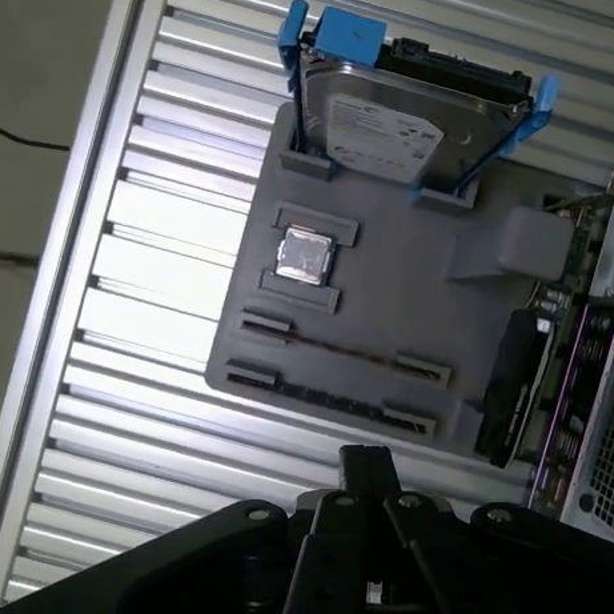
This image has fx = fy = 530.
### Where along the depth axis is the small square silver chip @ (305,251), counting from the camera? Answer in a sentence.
The range from the camera to the small square silver chip @ (305,251) is 13.8 in.

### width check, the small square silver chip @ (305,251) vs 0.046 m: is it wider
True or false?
False

